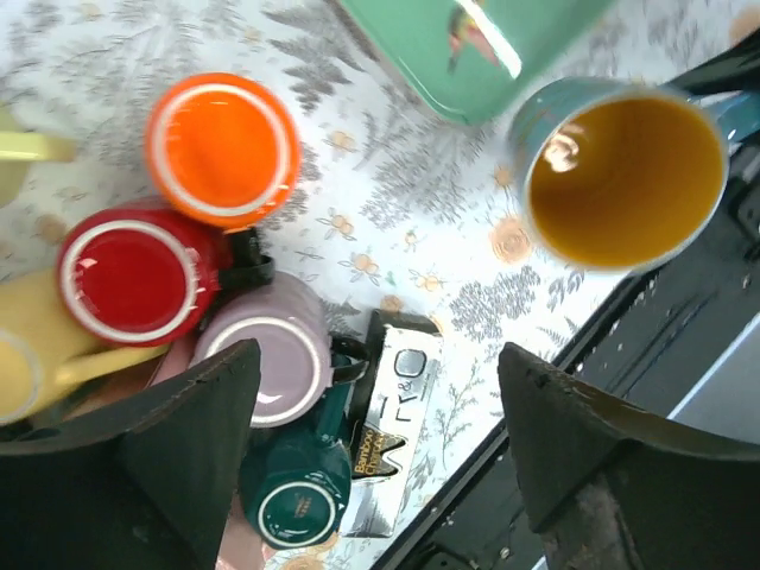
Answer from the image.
[request] If you want to line up with the red mug located at [140, 267], is it a left or a right move?
[reply] That's left.
[request] hmm, the yellow mug located at [49, 355]... left of my hand or right?
[reply] left
[request] Determine if the end effector, advanced 0.9 in along its pointing direction, would still be short of the yellow mug located at [49, 355].
[reply] yes
[request] Is the orange mug located at [222, 151] leftward or rightward of the gripper?
[reply] Left, that's it.
[request] How distant is the pale yellow-green mug located at [21, 149] from the gripper fingertips?
[reply] 9.5 in away.
